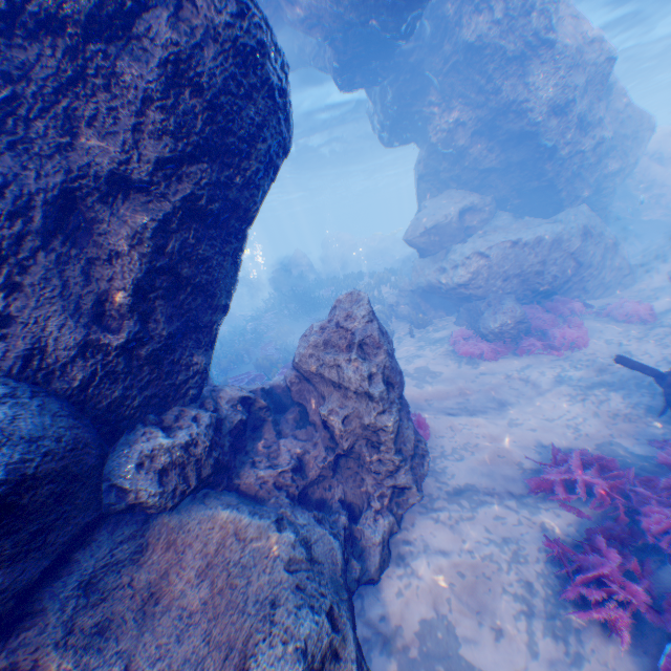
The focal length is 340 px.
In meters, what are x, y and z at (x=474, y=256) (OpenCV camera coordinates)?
(5.07, -2.89, 12.24)

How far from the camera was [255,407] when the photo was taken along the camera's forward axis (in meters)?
6.26

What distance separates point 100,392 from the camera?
13.1ft

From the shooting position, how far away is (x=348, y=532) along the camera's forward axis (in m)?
5.18

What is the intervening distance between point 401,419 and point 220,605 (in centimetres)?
374

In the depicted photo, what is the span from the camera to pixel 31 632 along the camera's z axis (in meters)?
3.06

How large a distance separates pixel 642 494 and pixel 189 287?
8052 mm

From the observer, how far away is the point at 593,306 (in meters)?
13.1

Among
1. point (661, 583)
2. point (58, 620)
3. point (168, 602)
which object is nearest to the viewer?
point (58, 620)

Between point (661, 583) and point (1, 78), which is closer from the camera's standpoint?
point (1, 78)

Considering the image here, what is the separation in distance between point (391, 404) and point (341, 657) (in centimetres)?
325

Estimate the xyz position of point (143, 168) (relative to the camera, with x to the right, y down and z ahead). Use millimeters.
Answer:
(-2223, -1932, 3877)

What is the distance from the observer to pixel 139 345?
4.25 m

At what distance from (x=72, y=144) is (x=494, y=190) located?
49.9ft

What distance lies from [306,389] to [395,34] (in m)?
9.68

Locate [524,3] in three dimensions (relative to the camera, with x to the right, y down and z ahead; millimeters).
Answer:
(5720, -10030, 10141)

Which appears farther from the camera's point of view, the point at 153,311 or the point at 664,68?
the point at 664,68

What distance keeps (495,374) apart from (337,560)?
316 inches

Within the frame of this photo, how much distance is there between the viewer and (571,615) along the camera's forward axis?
4.61 m

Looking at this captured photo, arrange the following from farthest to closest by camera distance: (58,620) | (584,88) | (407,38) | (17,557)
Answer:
(584,88), (407,38), (58,620), (17,557)

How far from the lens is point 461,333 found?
12.6 m

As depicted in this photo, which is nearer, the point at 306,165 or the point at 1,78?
the point at 1,78

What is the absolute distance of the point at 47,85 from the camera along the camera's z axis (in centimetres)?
341
